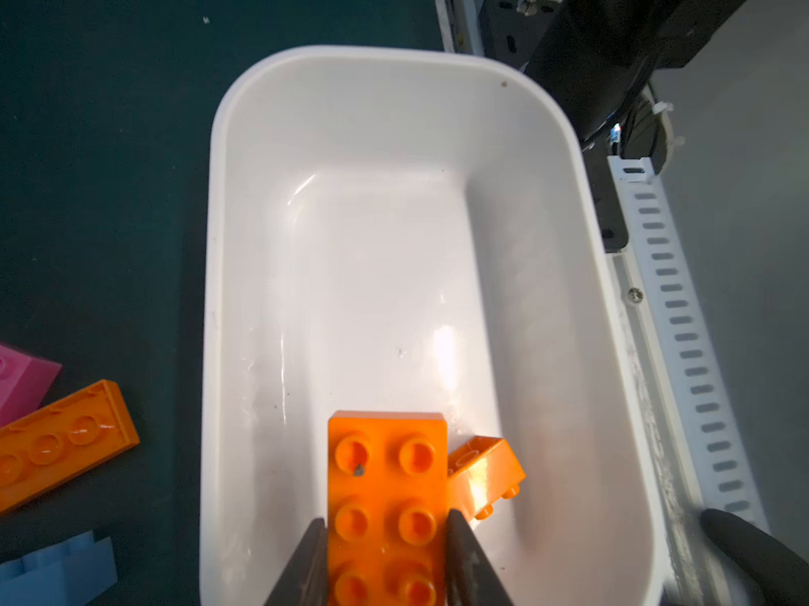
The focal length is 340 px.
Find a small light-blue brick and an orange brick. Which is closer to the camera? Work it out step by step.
Small light-blue brick: at (61, 575), depth ≈ 12.7 cm
Orange brick: at (61, 440), depth ≈ 14.9 cm
Depths: 12.7 < 14.9
Closer to the camera: small light-blue brick
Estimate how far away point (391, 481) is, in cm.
8.1
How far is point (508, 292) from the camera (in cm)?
19.2
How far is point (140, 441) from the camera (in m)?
0.165
